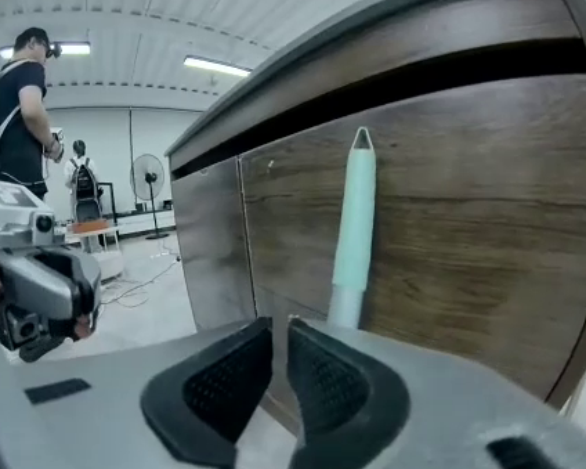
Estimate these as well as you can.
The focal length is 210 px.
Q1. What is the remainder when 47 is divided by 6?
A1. 5

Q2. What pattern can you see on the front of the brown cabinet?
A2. Dark wood grain

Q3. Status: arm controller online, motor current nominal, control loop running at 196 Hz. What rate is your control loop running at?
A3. 196 Hz

Q4. From where the camera sits, does the surface at (431,127) lie nearer than the surface at (393,292)? (Y/N)
A4. Y.

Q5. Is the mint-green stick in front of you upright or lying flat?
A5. The mint-green stick is upright, leaning slightly.

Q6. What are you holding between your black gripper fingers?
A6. Nothing; the gap between the fingers is empty.

